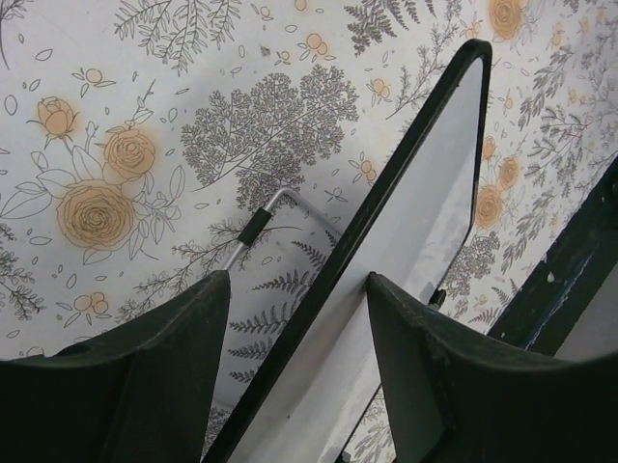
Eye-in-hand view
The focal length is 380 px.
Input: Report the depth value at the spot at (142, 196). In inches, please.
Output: It's about 8.8 inches away.
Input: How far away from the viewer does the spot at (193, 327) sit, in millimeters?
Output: Roughly 97 millimeters.
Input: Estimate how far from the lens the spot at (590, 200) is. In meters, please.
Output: About 0.434 meters.
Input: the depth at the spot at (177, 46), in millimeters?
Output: 219 millimeters.
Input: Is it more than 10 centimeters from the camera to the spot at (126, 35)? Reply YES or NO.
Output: YES
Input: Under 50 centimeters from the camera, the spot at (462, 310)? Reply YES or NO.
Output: YES
